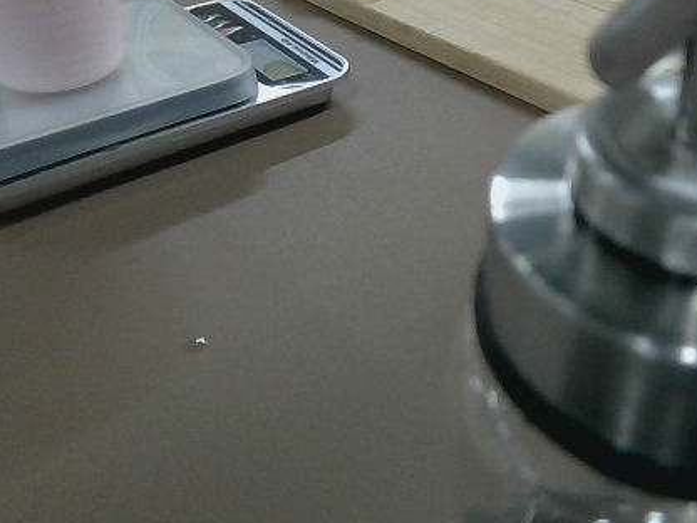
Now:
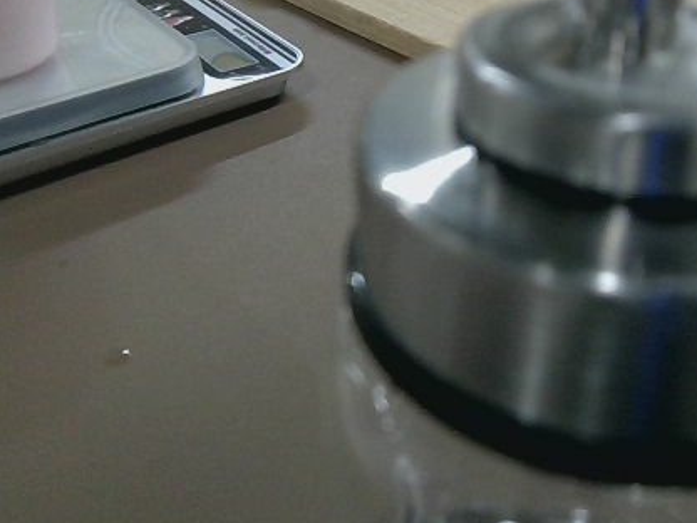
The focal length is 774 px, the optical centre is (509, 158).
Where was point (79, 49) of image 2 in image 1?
[143, 60]
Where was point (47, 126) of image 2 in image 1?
[118, 132]
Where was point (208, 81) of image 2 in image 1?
[261, 89]
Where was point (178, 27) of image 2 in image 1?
[230, 37]
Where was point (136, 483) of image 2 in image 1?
[220, 457]
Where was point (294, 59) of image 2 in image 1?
[340, 67]
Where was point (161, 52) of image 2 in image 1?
[219, 63]
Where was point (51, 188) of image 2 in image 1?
[120, 190]
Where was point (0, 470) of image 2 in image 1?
[97, 445]
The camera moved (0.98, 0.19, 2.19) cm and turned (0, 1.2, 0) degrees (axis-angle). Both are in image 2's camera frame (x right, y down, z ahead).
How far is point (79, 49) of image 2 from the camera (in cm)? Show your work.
Same point in image 1: (143, 60)
Lens distortion: small
With the camera's turn undone = (143, 60) rotated by (0, -1.2, 0) degrees = (123, 59)
Parallax in x = 123 - 79 = 44 px
Pixels from centre = 123 - 509 = -386 px
Depth = (focal length * move right - pixels from centre * move ahead) / parallax = (774 * 0.98 - (-386) * 2.19) / 44 = (758.52 - (-845.34)) / 44 = 1603.86 / 44 = 36.5 cm
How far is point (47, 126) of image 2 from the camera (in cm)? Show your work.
Same point in image 1: (118, 132)
Lens distortion: small
With the camera's turn undone = (118, 132) rotated by (0, -1.2, 0) degrees = (97, 132)
Parallax in x = 97 - 47 = 50 px
Pixels from centre = 97 - 509 = -412 px
Depth = (focal length * move right - pixels from centre * move ahead) / parallax = (774 * 0.98 - (-412) * 2.19) / 50 = (758.52 - (-902.28)) / 50 = 1660.8 / 50 = 33.2 cm
